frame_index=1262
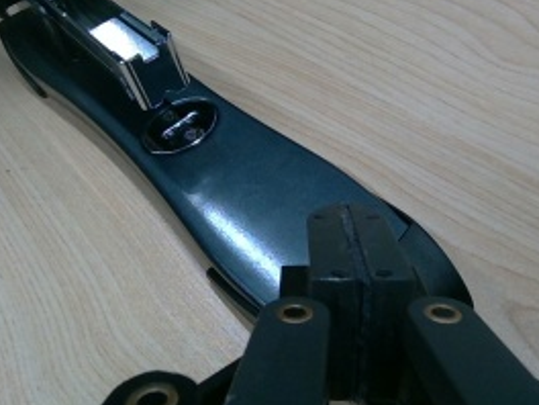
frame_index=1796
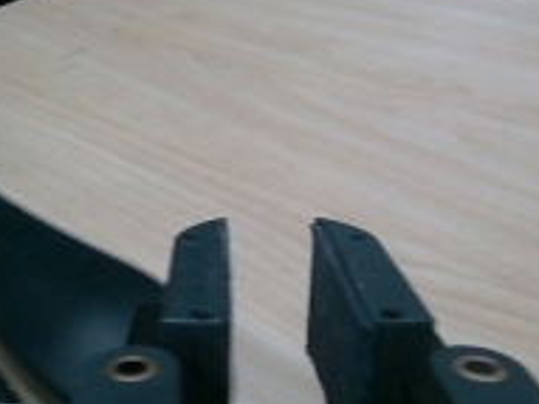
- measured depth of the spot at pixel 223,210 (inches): 11.7
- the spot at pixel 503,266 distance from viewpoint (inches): 10.3
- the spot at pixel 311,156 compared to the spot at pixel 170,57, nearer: spot at pixel 311,156
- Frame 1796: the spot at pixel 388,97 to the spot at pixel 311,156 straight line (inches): 3.1
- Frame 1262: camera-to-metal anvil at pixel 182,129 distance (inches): 6.1
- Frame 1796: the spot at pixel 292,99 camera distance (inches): 15.0
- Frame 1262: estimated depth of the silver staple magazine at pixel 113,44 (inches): 5.6
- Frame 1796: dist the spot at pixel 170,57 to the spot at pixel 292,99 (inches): 4.4
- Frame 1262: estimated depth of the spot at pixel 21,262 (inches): 6.0
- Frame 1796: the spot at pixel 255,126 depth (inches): 14.1
